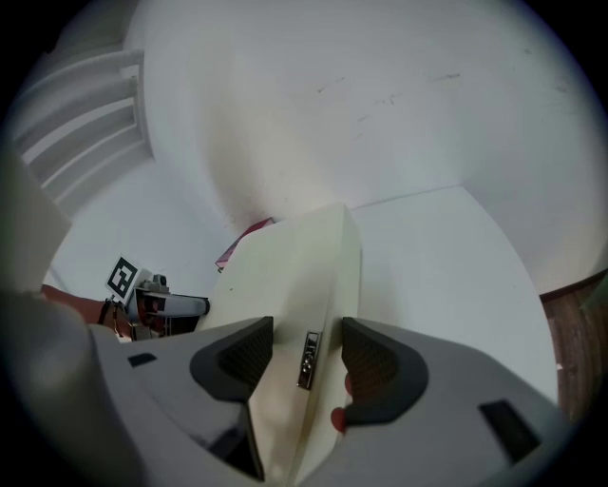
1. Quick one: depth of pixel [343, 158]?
Estimated at 32.5 cm.
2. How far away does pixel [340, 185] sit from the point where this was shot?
Approximately 37.7 cm.
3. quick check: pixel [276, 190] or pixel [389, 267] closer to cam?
Looks like pixel [389, 267].
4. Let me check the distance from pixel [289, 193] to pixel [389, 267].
Close to 37.6 cm.
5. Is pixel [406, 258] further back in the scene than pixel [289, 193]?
no
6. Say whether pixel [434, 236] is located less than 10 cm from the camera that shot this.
no
